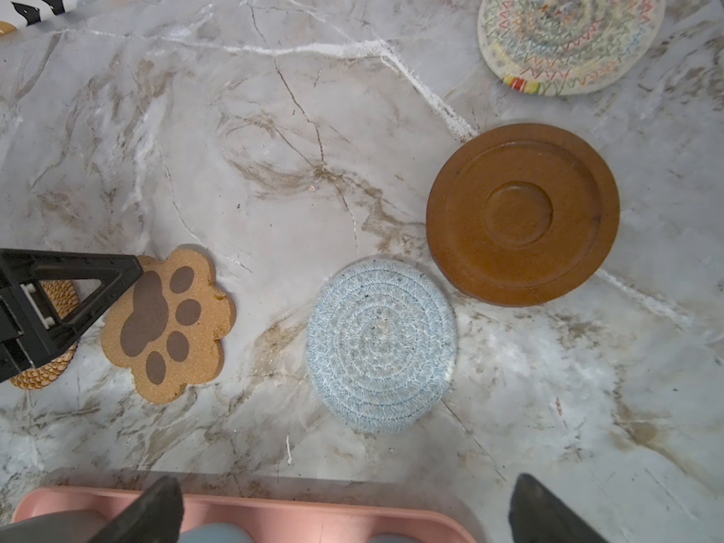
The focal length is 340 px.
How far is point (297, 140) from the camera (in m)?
0.271
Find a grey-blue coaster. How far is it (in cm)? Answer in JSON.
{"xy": [382, 331], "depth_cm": 22.8}
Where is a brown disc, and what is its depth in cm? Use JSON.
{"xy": [523, 200], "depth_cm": 21.4}
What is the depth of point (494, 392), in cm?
21.2
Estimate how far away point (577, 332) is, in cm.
20.3
